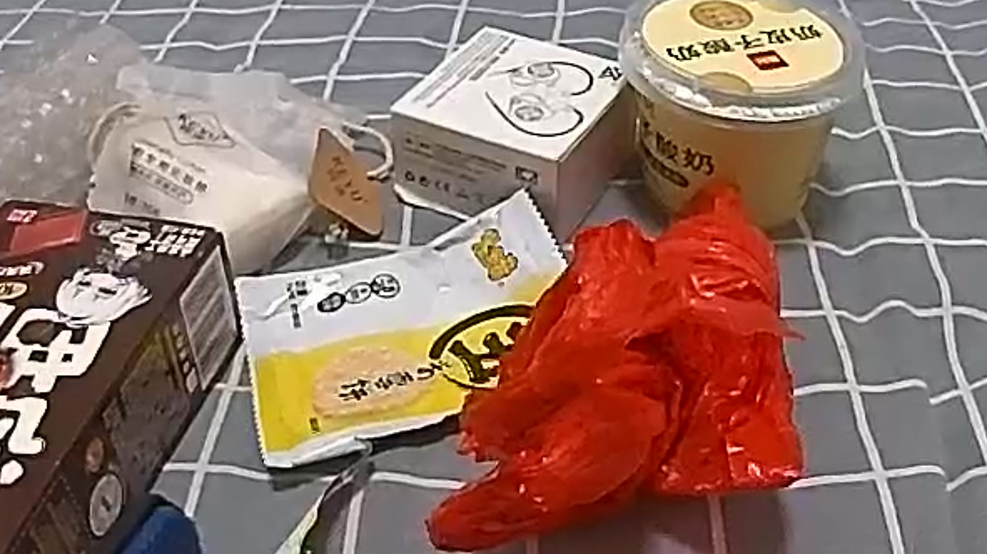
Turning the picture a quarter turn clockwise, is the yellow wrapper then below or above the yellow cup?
above

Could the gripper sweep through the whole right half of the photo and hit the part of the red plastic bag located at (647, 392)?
yes

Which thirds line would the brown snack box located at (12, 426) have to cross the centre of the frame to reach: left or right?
right

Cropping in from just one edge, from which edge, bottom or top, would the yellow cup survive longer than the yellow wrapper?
bottom

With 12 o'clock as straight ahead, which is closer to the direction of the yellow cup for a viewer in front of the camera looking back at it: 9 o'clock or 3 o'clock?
9 o'clock

